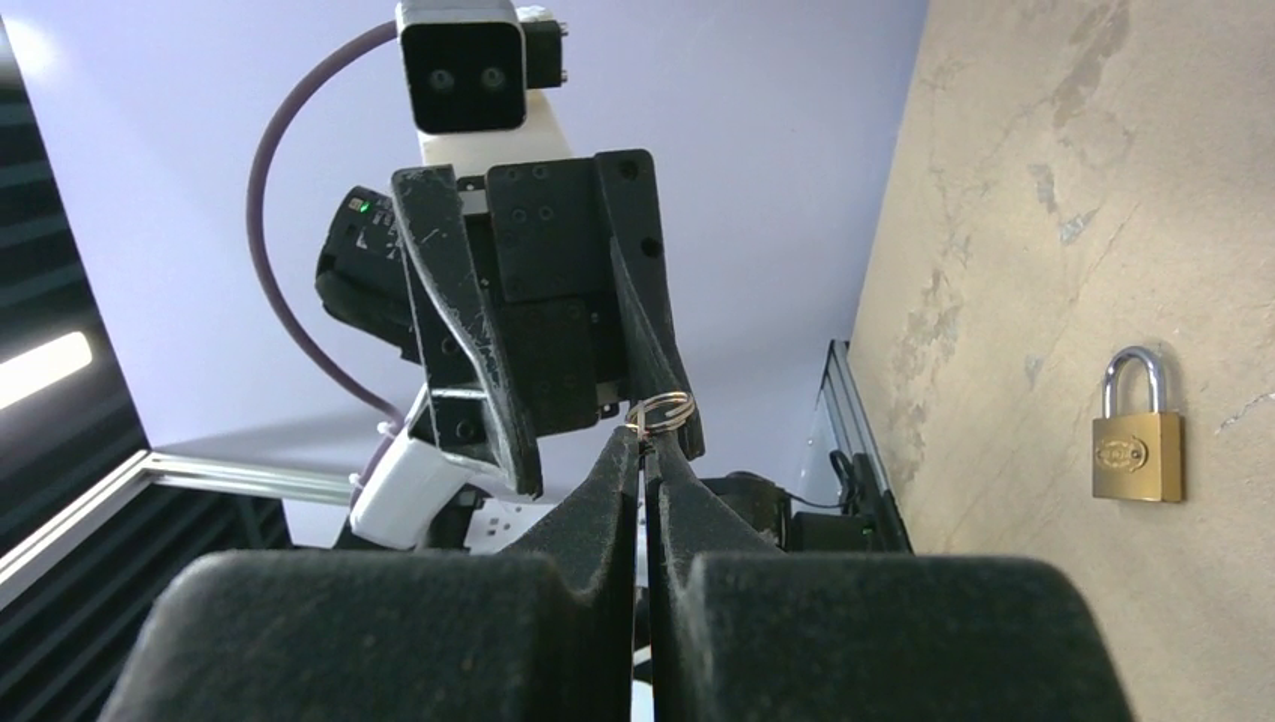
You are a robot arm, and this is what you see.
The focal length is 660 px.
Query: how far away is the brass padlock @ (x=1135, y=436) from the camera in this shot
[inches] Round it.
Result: Around 9 inches
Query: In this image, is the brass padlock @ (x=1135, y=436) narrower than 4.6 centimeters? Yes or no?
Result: Yes
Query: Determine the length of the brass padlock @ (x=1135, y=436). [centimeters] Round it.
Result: Around 6 centimeters
